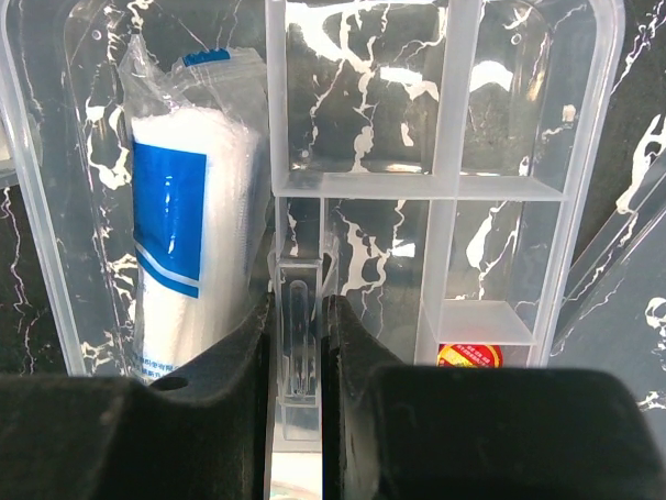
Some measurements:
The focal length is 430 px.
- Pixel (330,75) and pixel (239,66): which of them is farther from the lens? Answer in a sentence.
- Of pixel (330,75) and pixel (239,66), the one farther from the camera is pixel (330,75).
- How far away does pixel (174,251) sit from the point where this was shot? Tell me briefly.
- Judging by eye, pixel (174,251) is 11.6cm from the camera.
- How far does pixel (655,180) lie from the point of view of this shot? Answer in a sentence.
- From where the picture was taken, pixel (655,180) is about 20.1cm away.
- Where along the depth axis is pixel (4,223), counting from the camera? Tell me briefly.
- Judging by eye, pixel (4,223) is 22.0cm from the camera.
